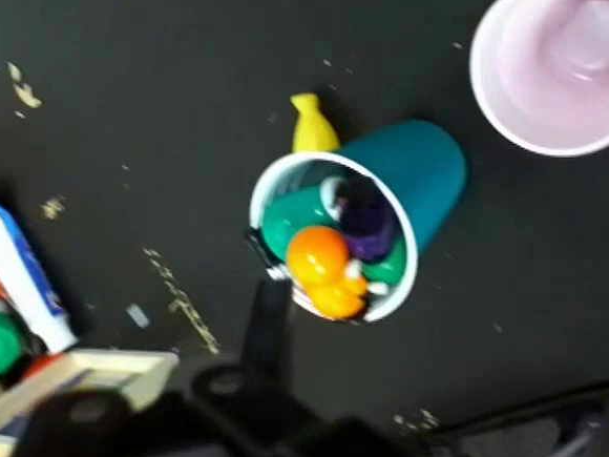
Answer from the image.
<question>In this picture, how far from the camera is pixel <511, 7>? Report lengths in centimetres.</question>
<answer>32.5</answer>
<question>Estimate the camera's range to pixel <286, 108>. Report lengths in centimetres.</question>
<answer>52.1</answer>
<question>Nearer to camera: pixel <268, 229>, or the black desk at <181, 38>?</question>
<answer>pixel <268, 229></answer>
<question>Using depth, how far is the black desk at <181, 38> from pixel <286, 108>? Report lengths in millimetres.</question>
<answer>93</answer>
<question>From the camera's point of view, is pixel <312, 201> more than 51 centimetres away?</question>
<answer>no</answer>
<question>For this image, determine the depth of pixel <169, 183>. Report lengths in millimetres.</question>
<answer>608</answer>
